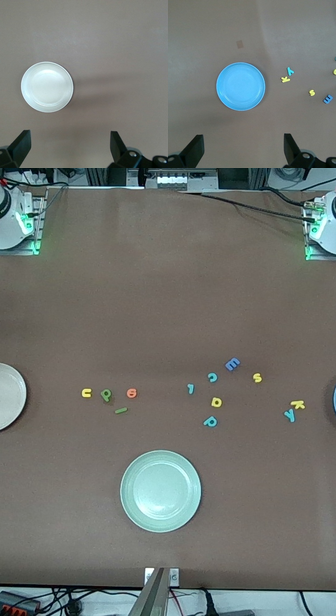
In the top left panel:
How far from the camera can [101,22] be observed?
1.647 feet

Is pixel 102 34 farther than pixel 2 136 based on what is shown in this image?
No

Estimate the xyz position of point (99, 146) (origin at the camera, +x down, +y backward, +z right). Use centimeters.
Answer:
(27.2, -58.5, 6.6)

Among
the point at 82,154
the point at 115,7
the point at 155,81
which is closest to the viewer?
the point at 115,7

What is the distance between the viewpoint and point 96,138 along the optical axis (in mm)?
578

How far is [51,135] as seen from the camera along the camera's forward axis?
1.871 feet

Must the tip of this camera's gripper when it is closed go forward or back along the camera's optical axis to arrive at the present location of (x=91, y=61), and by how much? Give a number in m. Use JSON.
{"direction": "forward", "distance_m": 0.363}

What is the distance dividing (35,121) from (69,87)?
20.5cm

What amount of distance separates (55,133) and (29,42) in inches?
15.06

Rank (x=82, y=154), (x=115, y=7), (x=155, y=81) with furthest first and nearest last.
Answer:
(x=82, y=154) → (x=155, y=81) → (x=115, y=7)

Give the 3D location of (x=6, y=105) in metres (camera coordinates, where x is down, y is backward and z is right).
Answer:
(0.087, -0.542, -0.317)

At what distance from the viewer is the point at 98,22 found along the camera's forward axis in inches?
19.76

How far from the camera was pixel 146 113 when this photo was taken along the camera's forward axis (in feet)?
1.861

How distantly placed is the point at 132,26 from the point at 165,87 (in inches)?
10.95

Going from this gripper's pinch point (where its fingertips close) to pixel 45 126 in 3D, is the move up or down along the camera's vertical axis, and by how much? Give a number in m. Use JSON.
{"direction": "down", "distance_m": 0.120}

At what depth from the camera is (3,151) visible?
10.6 centimetres

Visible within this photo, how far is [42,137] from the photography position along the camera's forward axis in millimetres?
570

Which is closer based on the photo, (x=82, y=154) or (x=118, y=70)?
(x=118, y=70)

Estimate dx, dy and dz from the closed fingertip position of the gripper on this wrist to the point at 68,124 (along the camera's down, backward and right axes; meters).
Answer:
(0.109, -0.401, -0.049)

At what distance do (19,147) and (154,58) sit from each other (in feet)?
1.815

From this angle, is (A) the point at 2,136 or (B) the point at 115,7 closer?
(B) the point at 115,7

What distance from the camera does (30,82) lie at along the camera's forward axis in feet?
1.719

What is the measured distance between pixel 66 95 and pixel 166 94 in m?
0.411

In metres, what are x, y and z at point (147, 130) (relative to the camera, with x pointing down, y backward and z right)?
(0.196, -0.580, 0.271)

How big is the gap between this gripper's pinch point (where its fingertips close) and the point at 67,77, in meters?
0.373

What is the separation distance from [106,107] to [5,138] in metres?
0.448

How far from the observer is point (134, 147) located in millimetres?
591
